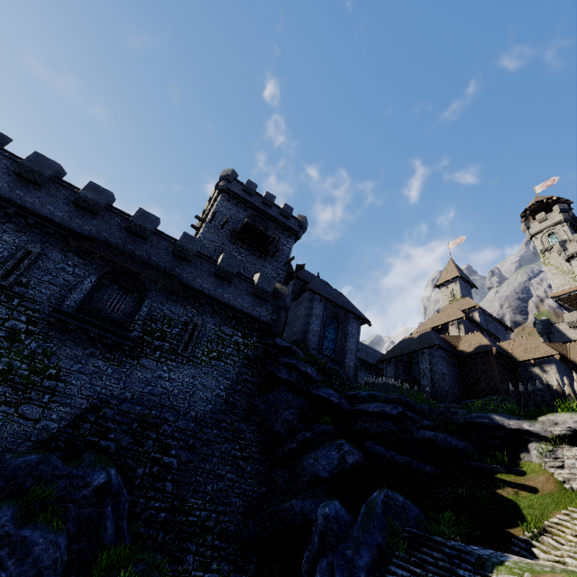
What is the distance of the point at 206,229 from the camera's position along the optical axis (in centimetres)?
2850

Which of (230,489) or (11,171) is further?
(11,171)

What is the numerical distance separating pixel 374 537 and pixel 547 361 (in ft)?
72.6

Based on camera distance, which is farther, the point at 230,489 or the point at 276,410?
the point at 276,410

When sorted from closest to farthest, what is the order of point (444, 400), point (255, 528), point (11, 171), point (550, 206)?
point (255, 528) < point (11, 171) < point (444, 400) < point (550, 206)

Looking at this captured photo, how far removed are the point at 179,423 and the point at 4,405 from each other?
290 inches

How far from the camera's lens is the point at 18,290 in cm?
1430

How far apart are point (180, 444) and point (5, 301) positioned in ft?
35.9

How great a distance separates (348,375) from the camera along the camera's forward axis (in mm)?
22703

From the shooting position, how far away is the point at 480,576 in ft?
28.8

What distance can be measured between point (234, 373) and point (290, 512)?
25.6ft

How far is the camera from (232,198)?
32.0 metres

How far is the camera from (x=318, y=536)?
11000 mm

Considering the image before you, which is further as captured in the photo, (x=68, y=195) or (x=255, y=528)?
(x=68, y=195)

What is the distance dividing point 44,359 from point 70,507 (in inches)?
267

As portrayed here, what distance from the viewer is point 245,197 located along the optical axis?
107 feet

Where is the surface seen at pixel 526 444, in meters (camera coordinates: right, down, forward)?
(12.51, 8.24, 15.20)

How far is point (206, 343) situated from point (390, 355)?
19.4 metres

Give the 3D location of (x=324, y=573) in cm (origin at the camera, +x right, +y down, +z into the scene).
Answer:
(121, 971, 981)

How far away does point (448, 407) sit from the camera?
1958cm

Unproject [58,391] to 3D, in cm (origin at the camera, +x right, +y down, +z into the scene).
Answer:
(-1080, 484, 1353)

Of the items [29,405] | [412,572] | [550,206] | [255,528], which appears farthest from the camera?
[550,206]

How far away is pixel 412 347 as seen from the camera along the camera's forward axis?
27.7 metres
